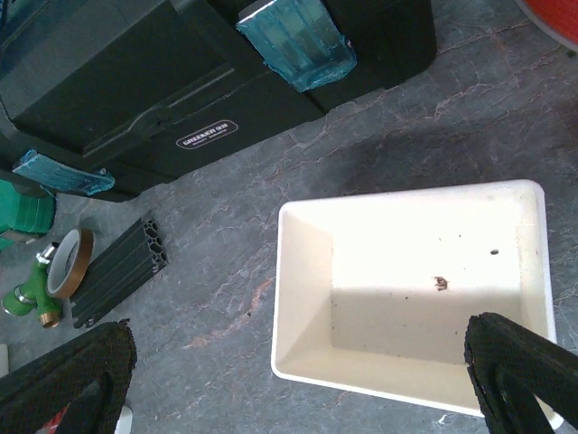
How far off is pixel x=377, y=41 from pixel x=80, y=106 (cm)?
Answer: Estimated: 20.7 centimeters.
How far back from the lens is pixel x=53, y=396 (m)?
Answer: 0.067 meters, roughly.
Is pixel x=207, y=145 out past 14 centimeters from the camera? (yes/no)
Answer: yes
